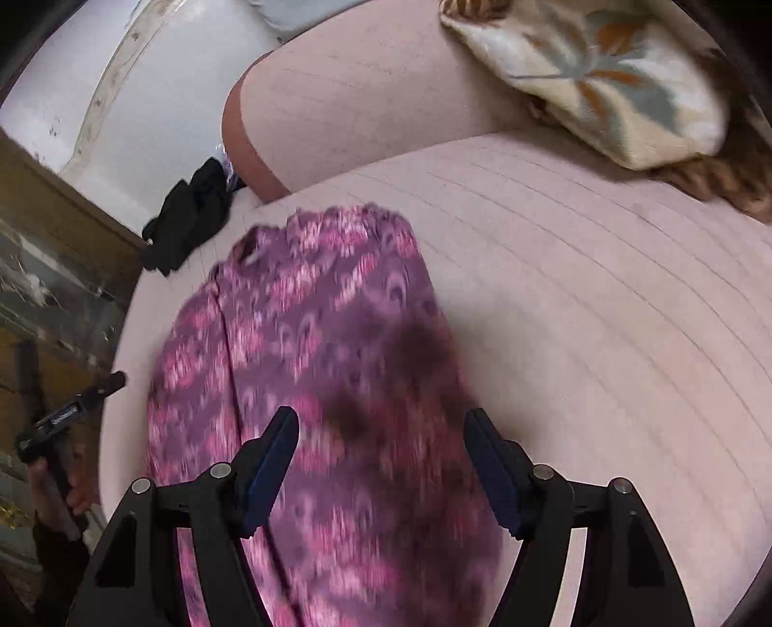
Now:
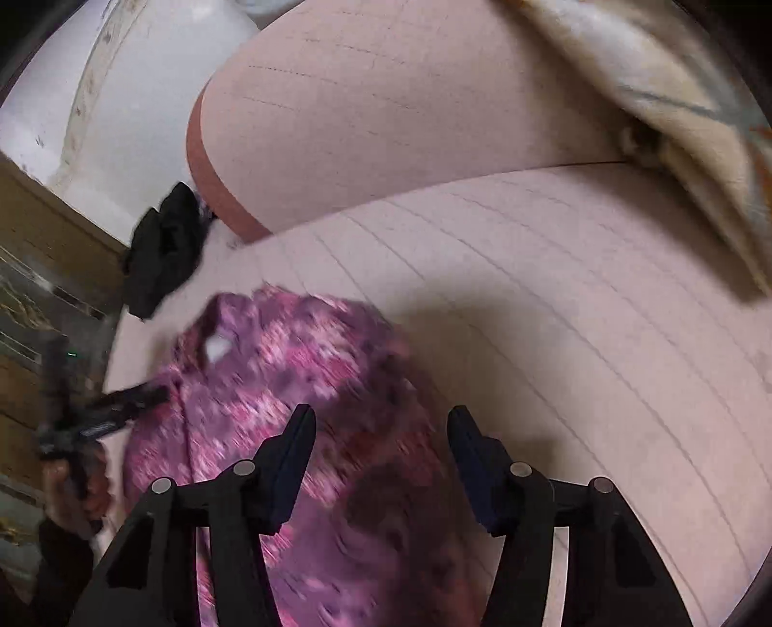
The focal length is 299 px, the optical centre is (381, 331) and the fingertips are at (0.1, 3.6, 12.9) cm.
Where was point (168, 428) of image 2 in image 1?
[203, 328]
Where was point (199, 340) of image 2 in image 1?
[242, 254]
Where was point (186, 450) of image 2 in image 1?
[225, 335]
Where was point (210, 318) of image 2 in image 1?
[249, 242]
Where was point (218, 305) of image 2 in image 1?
[255, 233]
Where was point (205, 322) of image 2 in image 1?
[246, 244]
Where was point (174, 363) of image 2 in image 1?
[216, 279]
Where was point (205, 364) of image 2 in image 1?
[248, 269]
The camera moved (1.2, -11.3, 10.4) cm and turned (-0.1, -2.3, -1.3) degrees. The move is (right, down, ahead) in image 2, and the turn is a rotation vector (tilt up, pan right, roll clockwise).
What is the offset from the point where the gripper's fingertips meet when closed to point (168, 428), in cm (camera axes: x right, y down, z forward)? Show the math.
Same point in image 1: (203, 328)
Lens distortion: too large to triangulate
Depth ≈ 24.8 cm
Right of the camera ≈ -22.8 cm
Down from the camera ≈ 10.4 cm
From the fingertips = (right, down, depth) - fingertips = (-22.8, 10.4, 24.8) - (0.1, 3.6, 12.9) = (-22.9, 6.8, 11.9) cm
If I closed now, would that point be between the fingertips? no
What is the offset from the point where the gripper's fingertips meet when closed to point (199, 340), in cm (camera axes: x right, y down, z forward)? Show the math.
Same point in image 1: (242, 254)
Lens distortion: too large to triangulate
Depth ≈ 25.6 cm
Right of the camera ≈ -18.0 cm
Down from the camera ≈ 0.9 cm
From the fingertips = (right, down, depth) - fingertips = (-18.0, 0.9, 25.6) - (0.1, 3.6, 12.9) = (-18.1, -2.7, 12.7) cm
If I closed now, would that point be between the fingertips? no
